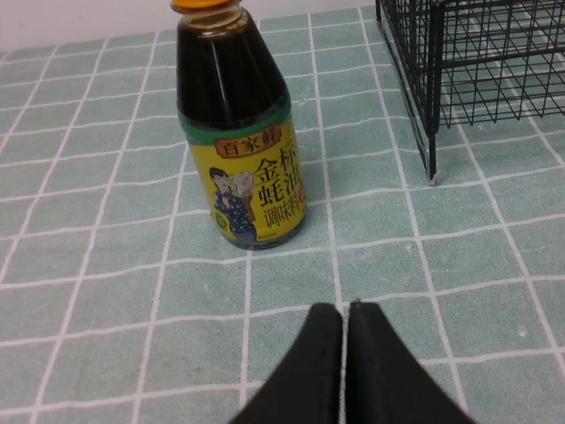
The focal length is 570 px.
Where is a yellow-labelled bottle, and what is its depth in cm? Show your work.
Pixel: (231, 87)
Edge pixels: (178, 112), (289, 94)
Apparent size = sqrt((289 - 178)^2 + (112 - 94)^2) = 112 px
True size ≈ 5.3 cm
Distance = focal length * true size / apparent size = 570 * 5.3 / 112 = 27.0 cm
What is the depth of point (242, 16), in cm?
25.2
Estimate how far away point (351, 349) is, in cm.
9.9
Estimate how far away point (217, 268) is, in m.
0.315
